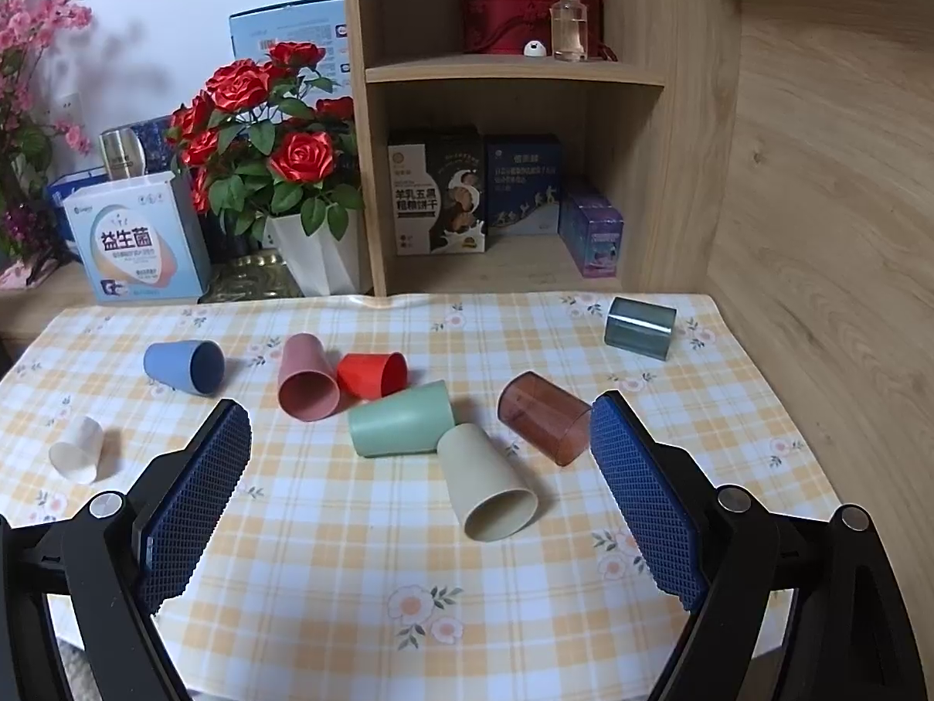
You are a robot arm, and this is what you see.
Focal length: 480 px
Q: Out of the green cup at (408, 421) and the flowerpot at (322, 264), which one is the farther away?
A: The flowerpot is more distant.
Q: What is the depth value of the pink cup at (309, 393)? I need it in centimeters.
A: Around 56.8 cm.
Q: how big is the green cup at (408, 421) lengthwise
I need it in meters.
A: Maybe 0.106 m.
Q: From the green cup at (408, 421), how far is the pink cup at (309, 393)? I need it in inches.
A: Around 6.3 in.
